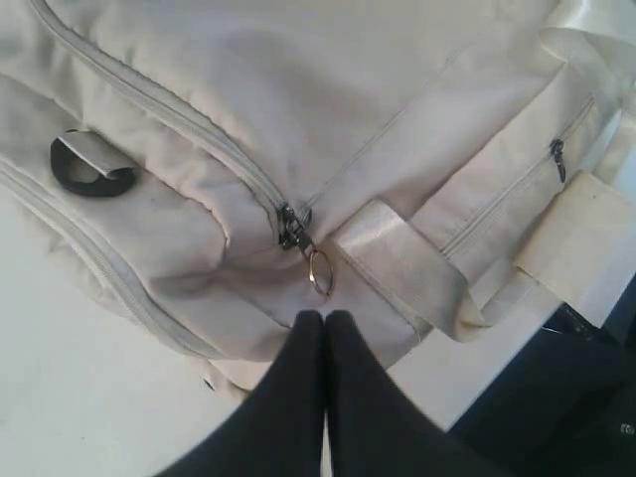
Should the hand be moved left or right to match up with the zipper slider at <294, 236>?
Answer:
Left
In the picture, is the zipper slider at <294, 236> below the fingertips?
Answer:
No
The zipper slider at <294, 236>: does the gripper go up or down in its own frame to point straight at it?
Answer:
Down
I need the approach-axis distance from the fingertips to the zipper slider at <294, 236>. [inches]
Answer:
6.3 inches
